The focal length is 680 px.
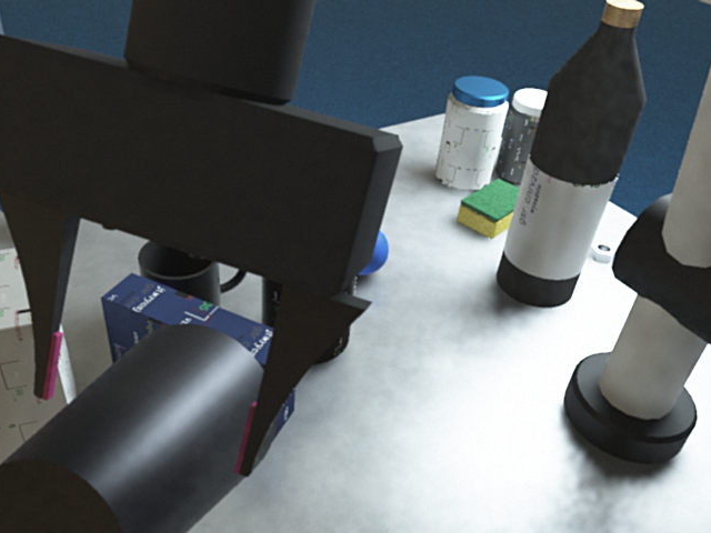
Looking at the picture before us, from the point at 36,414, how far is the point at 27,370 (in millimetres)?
45

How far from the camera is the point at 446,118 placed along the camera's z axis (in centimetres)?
89.6

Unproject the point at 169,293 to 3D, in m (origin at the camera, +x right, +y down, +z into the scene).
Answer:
(-0.158, 0.023, 0.570)

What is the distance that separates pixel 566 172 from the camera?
64.7 centimetres

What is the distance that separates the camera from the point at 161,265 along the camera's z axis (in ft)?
2.21

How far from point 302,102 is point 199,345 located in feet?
8.67

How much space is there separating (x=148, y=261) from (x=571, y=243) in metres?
0.42

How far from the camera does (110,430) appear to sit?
0.783 ft

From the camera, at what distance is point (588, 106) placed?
0.61 meters

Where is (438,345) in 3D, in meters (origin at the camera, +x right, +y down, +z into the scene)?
(0.083, 0.080, 0.681)

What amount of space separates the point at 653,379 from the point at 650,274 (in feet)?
0.33

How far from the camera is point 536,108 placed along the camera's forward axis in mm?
884

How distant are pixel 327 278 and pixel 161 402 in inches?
3.78

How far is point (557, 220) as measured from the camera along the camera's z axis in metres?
0.68

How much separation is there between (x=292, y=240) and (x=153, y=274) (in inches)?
16.75

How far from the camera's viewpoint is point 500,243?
2.743ft

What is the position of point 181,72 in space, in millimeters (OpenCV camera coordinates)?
(-55, -61, 210)

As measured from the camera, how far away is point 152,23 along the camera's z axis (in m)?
0.21
